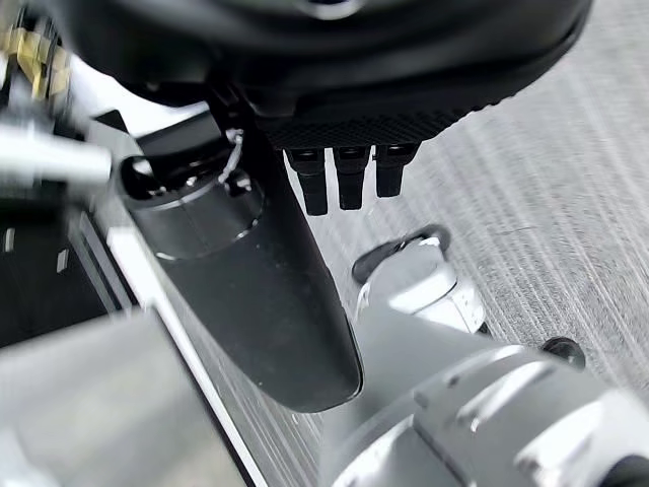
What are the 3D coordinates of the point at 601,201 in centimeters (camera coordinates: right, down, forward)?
(49.6, -8.8, 54.9)

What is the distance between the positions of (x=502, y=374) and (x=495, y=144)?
0.544 meters

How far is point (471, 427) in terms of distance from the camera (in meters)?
0.153

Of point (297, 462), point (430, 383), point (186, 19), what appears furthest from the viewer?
point (297, 462)

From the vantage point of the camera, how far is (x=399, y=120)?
61 millimetres

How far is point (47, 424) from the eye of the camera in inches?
8.52

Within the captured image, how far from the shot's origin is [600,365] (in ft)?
1.844

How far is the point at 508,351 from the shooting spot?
0.605 feet

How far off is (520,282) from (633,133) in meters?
0.316

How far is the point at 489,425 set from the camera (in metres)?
0.151

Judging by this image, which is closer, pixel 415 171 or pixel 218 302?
pixel 218 302

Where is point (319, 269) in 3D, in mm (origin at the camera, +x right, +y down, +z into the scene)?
(-1, 5, 84)

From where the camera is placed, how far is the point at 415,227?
24.77 inches

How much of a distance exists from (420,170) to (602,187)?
0.315m

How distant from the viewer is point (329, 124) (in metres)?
0.060

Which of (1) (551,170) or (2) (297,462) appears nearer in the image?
(1) (551,170)

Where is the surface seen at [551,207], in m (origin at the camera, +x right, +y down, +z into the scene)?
(0.418, -0.080, 0.569)

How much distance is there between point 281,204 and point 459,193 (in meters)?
0.610

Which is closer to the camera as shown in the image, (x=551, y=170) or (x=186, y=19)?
(x=186, y=19)

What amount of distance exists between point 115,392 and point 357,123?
32.3 cm

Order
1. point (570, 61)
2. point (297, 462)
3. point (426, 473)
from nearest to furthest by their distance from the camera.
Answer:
1. point (426, 473)
2. point (570, 61)
3. point (297, 462)

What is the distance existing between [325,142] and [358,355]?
3.11 inches

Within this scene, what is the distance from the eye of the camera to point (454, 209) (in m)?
0.609
